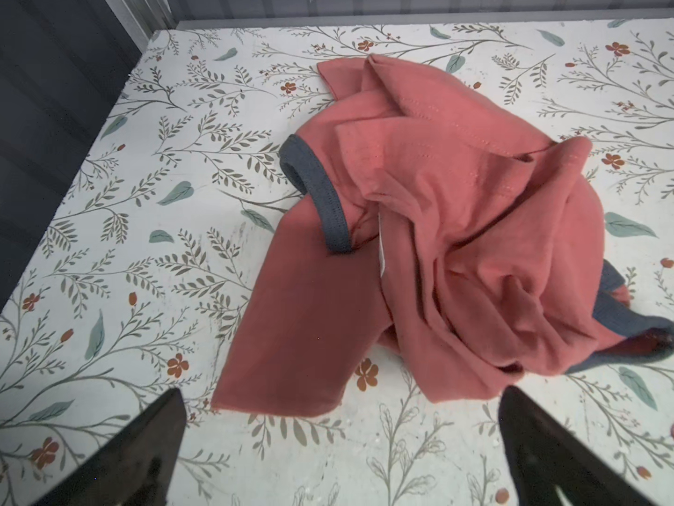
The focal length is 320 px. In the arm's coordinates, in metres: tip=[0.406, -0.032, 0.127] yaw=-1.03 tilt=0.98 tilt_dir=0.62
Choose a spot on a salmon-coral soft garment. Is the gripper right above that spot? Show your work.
Salmon-coral soft garment: at (363, 270)
Where the gripper would land: (357, 409)
Offset right in the image: about 0.008 m
Offset up in the image: about 0.068 m
Image right, in the arm's axes = (cos(yaw), sin(yaw)) = (cos(-1.03), sin(-1.03)) = (0.515, -0.857)
Image up, in the arm's axes = (-sin(yaw), cos(yaw)) = (0.857, 0.515)
Move = offset right * image right + offset up * image up = 0.008 * (0.515, -0.857) + 0.068 * (0.857, 0.515) = (0.062, 0.028) m
Target = tip + move = (0.406, -0.032) + (0.062, 0.028) = (0.468, -0.004) m
Length of the move = sqrt(0.062^2 + 0.028^2) = 0.068 m
Lined up (within 0.02 m)? 0.068 >= 0.02, so no
